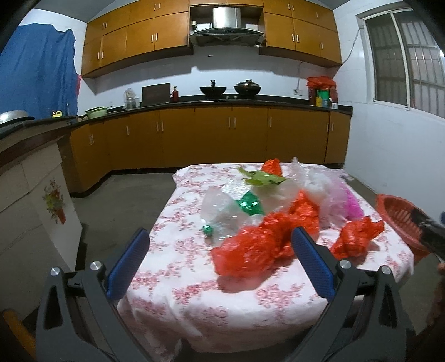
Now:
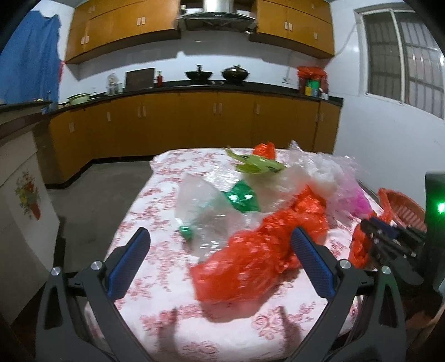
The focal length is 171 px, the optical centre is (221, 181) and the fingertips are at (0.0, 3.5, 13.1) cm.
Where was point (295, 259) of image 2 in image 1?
[288, 248]
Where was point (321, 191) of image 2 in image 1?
[313, 198]
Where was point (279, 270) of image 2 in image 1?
[275, 255]
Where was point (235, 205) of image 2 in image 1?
[244, 209]
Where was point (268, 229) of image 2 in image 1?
[265, 224]
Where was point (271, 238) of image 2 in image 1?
[268, 231]
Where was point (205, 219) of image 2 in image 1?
[222, 219]
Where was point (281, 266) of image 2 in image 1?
[276, 252]
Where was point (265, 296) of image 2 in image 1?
[265, 275]
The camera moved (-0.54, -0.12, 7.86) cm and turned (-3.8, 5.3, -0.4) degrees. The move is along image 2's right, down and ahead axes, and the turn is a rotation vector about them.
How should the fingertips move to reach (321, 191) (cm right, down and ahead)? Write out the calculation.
Same point in image 1: (313, 198)
Lens distortion: noticeable, but triangulation still works here
Corrected for the turn = (313, 198) rotated by (3.8, -5.3, 0.4) degrees = (293, 187)
Shift in x = 293 - 321 = -28 px
Pixels from centre = 293 - 221 = 72 px
Depth = (focal length · move right - pixels from centre · move ahead) / shift = (171 · (-0.54) - 72 · 7.86) / (-28) = (-92.34 - 565.92) / (-28) = -658.26 / (-28) = 23.5 cm
Right of the camera ≈ 15.6 cm
Down from the camera ≈ 1.5 cm
Offset = (right, down, depth) - fingertips = (15.6, 1.5, 23.5) - (0.0, 3.5, 13.1) = (15.6, -2.0, 10.4) cm
Would the fingertips close on that exact spot? no
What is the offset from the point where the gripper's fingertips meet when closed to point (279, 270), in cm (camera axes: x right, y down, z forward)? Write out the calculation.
Same point in image 1: (275, 255)
Lens distortion: too large to triangulate
Depth ≈ 15.0 cm
Right of the camera ≈ 5.9 cm
Down from the camera ≈ 9.0 cm
Offset = (right, down, depth) - fingertips = (5.9, 9.0, 15.0) - (0.0, 3.5, 13.1) = (5.9, 5.5, 1.9) cm
Would the fingertips close on that exact spot? no
